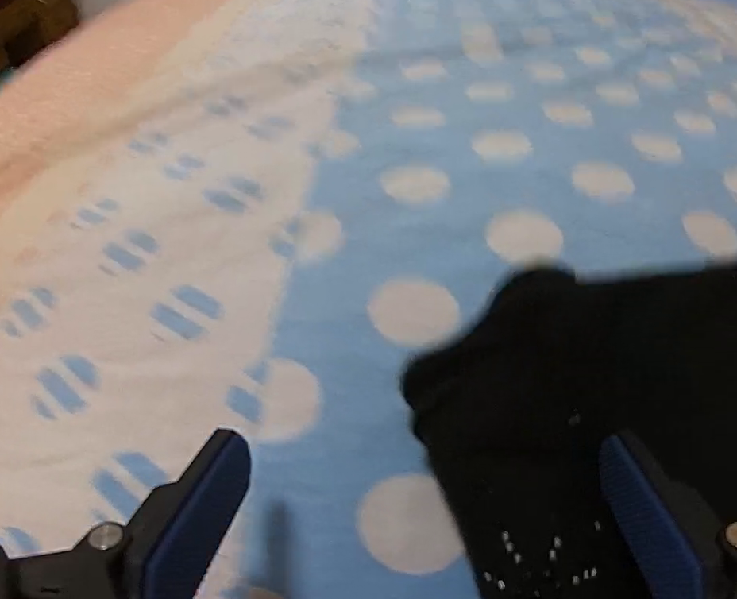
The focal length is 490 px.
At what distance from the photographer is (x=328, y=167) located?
239mm

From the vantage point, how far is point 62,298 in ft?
0.64

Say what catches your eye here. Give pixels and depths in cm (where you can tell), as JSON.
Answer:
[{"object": "blue dotted bedspread", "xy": [515, 144], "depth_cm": 23.8}, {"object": "black pants", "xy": [714, 415]}]

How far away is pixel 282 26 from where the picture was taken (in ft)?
1.43

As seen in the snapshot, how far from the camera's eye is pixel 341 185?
22.6 centimetres

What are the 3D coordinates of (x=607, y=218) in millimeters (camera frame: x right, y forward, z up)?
(103, 192, 36)

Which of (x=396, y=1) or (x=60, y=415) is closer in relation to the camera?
(x=60, y=415)

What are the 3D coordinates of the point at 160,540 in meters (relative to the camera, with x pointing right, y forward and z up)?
(-0.036, 0.070, -0.040)

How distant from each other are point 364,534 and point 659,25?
0.55 metres

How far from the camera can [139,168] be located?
0.27 meters

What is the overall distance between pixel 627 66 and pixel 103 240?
378 mm

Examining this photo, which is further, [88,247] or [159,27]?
[159,27]

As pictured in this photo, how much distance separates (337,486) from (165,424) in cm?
6.3

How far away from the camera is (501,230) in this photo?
194 millimetres

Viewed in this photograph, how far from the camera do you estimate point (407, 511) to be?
12.9 centimetres

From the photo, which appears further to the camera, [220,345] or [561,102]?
[561,102]

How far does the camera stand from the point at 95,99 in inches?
14.69

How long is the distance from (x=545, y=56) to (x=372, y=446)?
0.32 m
